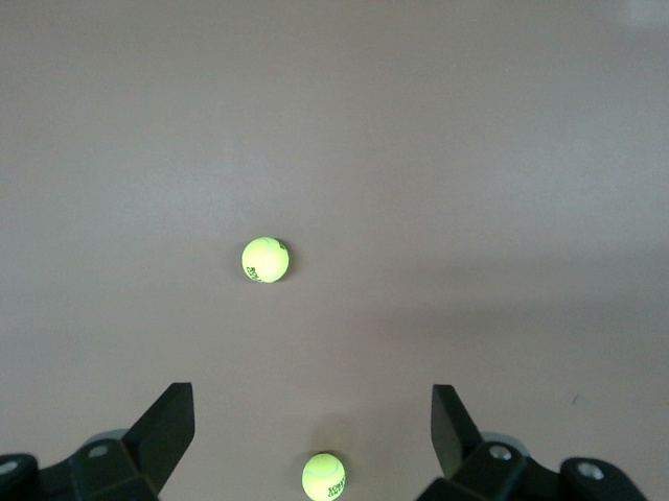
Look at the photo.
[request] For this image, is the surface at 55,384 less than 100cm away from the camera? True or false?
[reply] True
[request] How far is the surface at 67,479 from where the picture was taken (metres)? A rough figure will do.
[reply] Approximately 0.10m
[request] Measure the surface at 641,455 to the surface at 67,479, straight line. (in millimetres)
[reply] Approximately 840mm
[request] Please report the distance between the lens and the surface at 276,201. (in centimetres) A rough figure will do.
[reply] Approximately 63cm
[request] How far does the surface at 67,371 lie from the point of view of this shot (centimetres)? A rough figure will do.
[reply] Approximately 66cm
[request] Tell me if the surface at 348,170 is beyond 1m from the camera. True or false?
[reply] False
